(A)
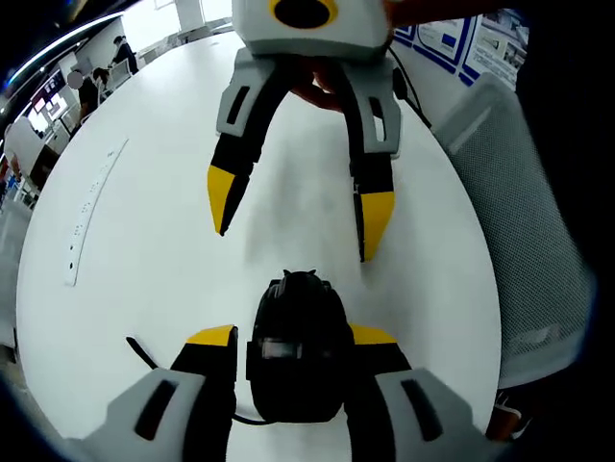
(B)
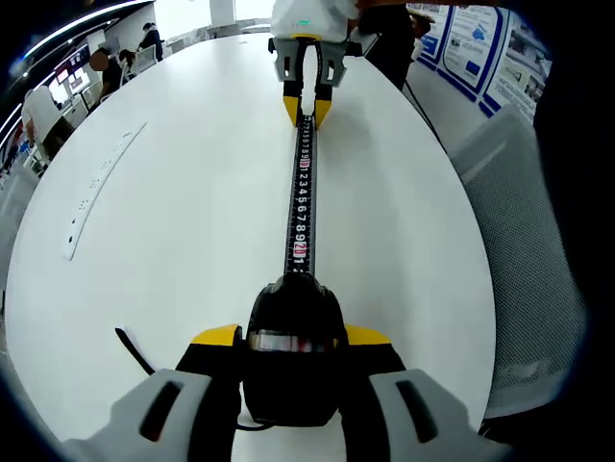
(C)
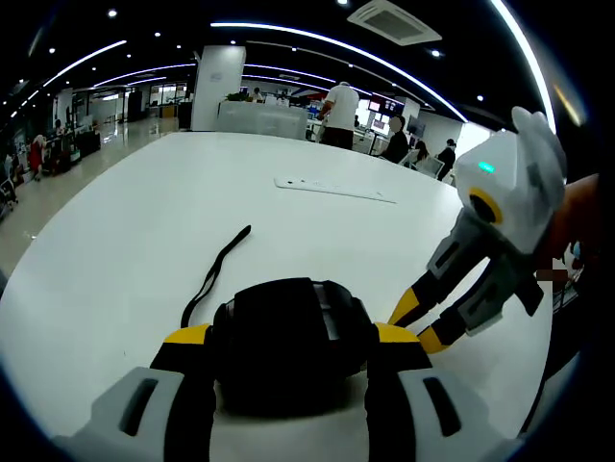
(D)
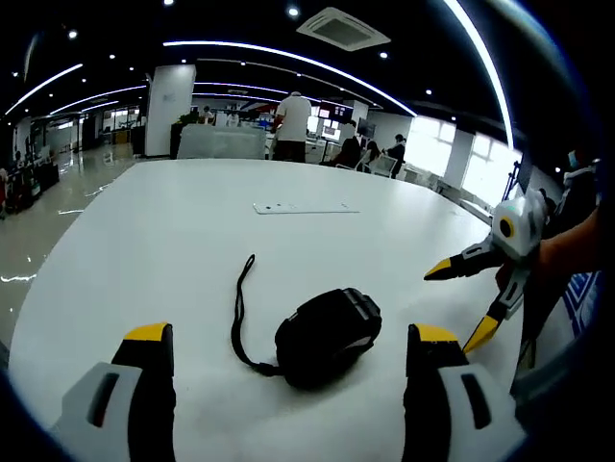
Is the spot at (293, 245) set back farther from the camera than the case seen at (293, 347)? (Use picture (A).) Yes
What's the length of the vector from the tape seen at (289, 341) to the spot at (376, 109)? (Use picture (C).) Close to 4.198 m.
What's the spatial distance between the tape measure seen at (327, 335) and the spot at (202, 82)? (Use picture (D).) The distance is about 6.944 m.
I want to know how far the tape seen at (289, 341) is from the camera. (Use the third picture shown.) 0.077 m, roughly.
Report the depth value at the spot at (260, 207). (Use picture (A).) Its depth is about 0.192 m.
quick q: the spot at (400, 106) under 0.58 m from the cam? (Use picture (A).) Yes
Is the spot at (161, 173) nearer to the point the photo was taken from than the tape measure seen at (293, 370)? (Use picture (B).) No
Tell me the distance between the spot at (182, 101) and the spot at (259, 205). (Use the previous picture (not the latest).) Estimated: 5.827 m.
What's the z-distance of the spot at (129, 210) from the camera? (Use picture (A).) Around 0.190 m.
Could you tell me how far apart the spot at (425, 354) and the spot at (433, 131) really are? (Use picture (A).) It comes to 0.352 m.
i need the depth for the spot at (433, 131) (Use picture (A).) It's 0.272 m away.
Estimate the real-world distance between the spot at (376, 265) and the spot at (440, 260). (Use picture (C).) Just about 0.107 m.
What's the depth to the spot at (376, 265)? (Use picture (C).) Maybe 0.245 m.
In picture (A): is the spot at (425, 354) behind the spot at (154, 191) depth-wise No
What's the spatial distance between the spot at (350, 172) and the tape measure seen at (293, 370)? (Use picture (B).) Around 0.210 m.
